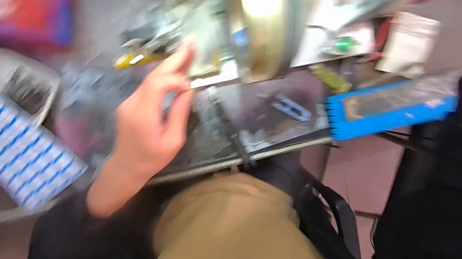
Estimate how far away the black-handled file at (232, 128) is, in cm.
37.0
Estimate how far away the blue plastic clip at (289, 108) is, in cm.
37.8
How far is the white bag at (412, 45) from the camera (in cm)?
37.3
